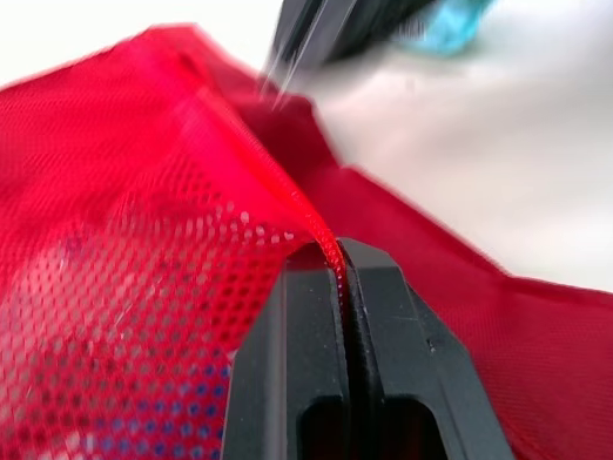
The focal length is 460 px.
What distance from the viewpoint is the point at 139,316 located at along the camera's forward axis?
114 mm

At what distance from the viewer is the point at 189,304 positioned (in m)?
0.112

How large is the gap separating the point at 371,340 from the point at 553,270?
96mm

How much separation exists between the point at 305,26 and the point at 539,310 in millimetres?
97

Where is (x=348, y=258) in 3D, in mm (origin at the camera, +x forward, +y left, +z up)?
(81, -7, -5)

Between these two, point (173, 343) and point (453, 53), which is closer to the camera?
point (173, 343)

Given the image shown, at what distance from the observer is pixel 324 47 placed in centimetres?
11.5

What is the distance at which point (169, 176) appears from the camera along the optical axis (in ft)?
0.461

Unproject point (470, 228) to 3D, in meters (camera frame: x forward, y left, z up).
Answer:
(0.155, -0.054, 0.001)

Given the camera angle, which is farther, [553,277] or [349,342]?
[553,277]

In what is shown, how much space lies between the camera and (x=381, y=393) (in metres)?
0.059

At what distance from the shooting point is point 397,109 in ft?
0.674

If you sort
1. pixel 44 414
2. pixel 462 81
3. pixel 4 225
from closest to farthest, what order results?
pixel 44 414 < pixel 4 225 < pixel 462 81

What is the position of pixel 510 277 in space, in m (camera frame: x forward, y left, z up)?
(0.135, -0.058, -0.014)

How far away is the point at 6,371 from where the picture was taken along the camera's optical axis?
117 mm

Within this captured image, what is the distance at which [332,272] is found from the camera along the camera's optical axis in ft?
0.248

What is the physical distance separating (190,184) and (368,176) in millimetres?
69

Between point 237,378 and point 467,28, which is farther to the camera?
point 467,28

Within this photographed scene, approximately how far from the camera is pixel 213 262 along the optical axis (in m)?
0.116

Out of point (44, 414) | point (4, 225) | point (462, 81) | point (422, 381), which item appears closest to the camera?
point (422, 381)

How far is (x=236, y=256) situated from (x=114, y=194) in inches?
2.40

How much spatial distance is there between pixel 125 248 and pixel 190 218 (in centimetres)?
2.1

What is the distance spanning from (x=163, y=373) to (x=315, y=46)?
8.7cm
